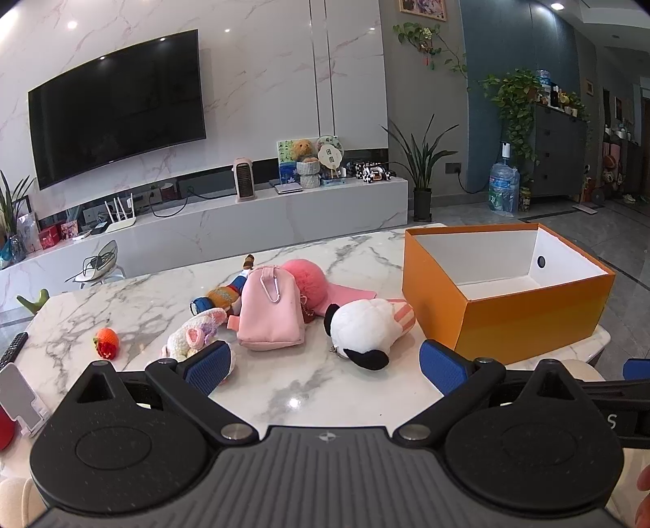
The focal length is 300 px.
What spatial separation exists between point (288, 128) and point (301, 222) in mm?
626

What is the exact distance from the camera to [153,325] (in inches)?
19.09

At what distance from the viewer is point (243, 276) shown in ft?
1.662

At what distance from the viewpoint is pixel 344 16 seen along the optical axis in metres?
1.491

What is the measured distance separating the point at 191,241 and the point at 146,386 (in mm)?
1712

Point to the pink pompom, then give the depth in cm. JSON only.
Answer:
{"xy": [305, 280], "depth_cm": 45.9}

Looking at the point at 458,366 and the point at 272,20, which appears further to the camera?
the point at 272,20

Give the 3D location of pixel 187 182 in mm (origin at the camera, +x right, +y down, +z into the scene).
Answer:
(-883, -566, 1730)

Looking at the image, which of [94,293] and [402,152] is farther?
[402,152]

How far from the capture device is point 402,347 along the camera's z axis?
0.411 metres

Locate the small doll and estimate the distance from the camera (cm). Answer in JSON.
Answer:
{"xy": [222, 297], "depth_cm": 45.8}

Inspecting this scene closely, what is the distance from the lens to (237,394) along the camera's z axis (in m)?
0.351

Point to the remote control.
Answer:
(12, 349)

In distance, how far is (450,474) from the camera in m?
0.047

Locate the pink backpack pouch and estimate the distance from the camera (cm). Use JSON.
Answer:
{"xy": [270, 313], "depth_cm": 41.7}

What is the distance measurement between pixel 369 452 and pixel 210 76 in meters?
1.998

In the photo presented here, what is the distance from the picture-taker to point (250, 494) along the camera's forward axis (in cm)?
4.4

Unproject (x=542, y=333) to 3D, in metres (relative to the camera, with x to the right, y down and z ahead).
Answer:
(0.292, 0.083, 0.329)

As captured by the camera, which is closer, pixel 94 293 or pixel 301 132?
pixel 94 293

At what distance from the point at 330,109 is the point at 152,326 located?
178.0 cm

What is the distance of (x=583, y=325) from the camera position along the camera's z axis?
1.110ft
